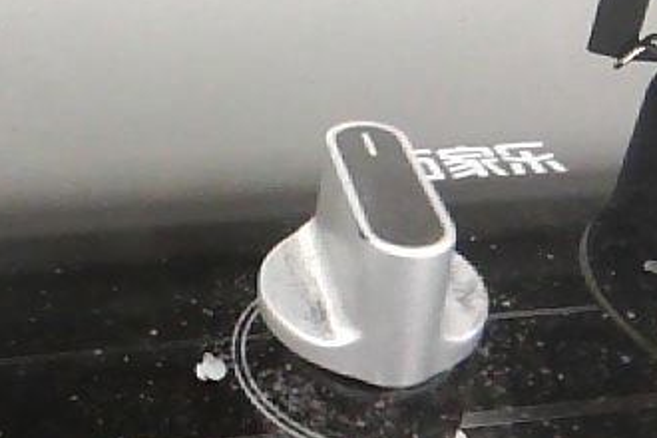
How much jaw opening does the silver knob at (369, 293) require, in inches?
roughly 1.5 inches
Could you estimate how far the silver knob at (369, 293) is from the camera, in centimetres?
I'd estimate 16.3 centimetres.
